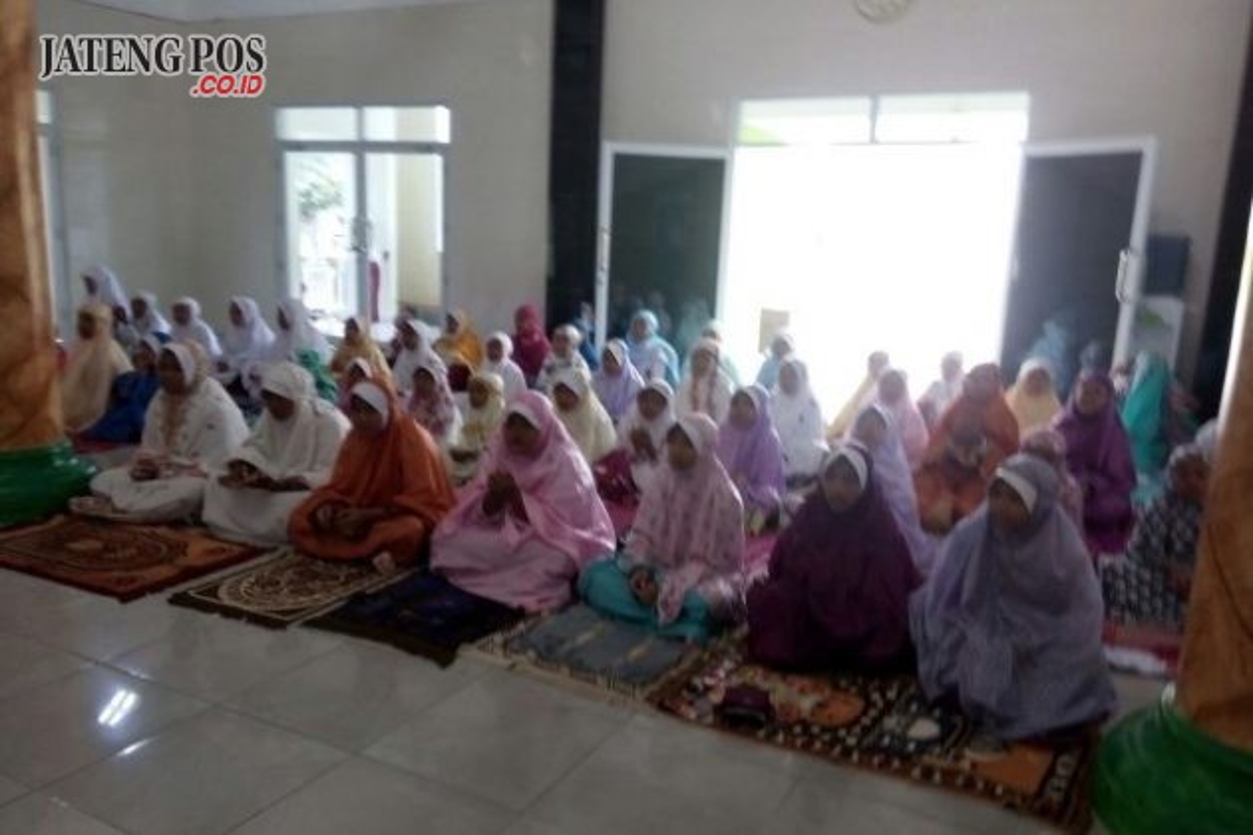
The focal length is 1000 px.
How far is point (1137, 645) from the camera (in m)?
3.34
